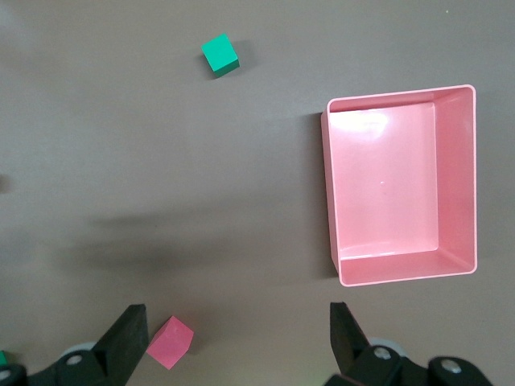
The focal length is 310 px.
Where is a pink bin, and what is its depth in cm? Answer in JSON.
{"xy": [399, 149], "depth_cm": 60.5}
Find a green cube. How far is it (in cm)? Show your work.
Location: (219, 51)
Endpoints: (208, 61), (234, 49)
Size in the image = sqrt((234 - 208)**2 + (61 - 49)**2) = 29 px
Real size ~ 4.8 cm
Depth = focal length * real size / size in the image = 310 * 4.8 / 29 = 51.3 cm
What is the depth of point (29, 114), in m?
0.592
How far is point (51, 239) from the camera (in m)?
0.630
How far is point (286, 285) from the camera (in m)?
0.648
